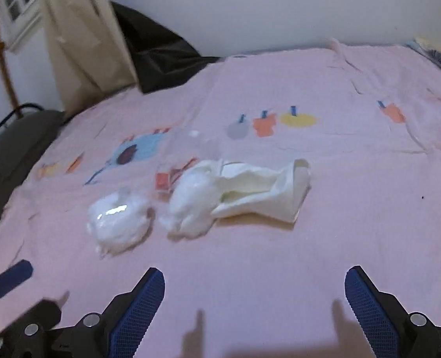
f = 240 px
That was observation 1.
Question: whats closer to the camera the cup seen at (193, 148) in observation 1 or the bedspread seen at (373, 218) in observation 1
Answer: The bedspread.

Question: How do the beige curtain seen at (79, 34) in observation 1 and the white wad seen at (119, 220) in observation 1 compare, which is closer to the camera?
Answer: The white wad, by the look of it.

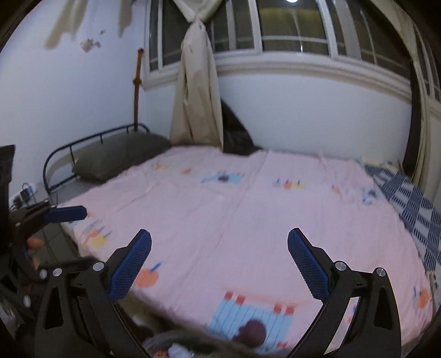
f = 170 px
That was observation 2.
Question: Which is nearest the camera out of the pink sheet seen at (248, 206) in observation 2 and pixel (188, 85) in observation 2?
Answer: That's the pink sheet seen at (248, 206) in observation 2.

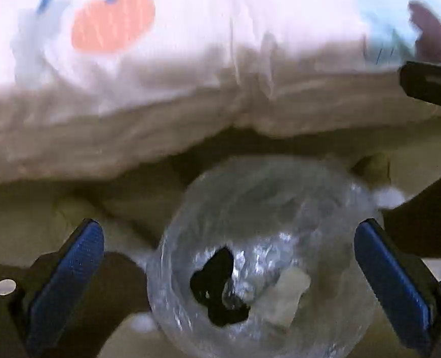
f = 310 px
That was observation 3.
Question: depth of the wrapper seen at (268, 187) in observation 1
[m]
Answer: 0.188 metres or so.

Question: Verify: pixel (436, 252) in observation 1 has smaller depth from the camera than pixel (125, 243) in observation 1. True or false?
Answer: True

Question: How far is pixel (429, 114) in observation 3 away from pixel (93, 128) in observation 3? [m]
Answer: 0.271 metres or so.

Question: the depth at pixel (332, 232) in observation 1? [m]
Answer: Somewhere near 0.177 metres.

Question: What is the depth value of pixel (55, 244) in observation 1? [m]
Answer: 0.289 metres, roughly.

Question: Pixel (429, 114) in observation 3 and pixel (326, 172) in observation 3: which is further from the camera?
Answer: Pixel (326, 172) in observation 3, it's more distant.

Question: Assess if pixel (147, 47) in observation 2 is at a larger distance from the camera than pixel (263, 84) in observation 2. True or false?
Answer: True

